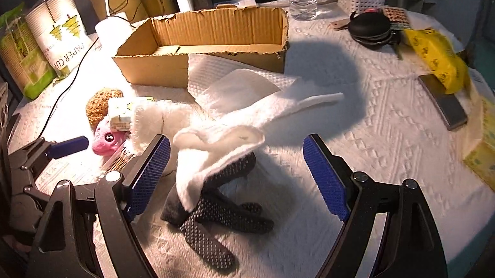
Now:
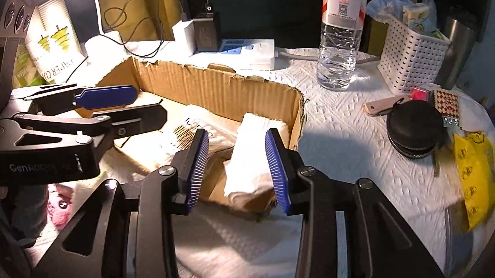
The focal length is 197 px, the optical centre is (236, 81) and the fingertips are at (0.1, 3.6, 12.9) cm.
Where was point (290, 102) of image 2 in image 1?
[276, 17]
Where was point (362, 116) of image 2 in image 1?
[329, 30]
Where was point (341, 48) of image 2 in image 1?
out of view
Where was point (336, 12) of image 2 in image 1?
out of view
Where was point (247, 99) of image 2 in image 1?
[247, 23]
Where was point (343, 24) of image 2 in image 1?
out of view
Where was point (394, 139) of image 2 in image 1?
[356, 35]
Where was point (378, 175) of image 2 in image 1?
[351, 58]
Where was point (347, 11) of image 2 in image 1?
out of view
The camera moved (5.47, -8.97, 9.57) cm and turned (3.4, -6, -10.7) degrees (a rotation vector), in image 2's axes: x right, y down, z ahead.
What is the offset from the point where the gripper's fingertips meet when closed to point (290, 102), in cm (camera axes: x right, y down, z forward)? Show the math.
Same point in image 1: (276, 17)
Lens distortion: too large to triangulate
Estimated depth ≈ 20.0 cm
Right of the camera = (x - centre x) · depth / focal length = (290 - 236) · 20.0 / 197 = 5.5 cm
Down from the camera = (y - centre y) · depth / focal length = (102 - 81) · 20.0 / 197 = 2.1 cm
Offset = (right, down, depth) - fingertips = (5.5, 2.1, 20.0) - (0.1, 3.6, 12.9) = (5.4, -1.5, 7.1) cm
Is that point where the fingertips would close? no
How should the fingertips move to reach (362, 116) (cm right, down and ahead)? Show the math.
Same point in image 1: (329, 30)
Lens distortion: too large to triangulate
Estimated depth ≈ 23.3 cm
Right of the camera ≈ 17.6 cm
Down from the camera ≈ 4.9 cm
Offset = (right, down, depth) - fingertips = (17.6, 4.9, 23.3) - (0.1, 3.6, 12.9) = (17.5, 1.3, 10.4) cm
Is that point where the fingertips would close? no
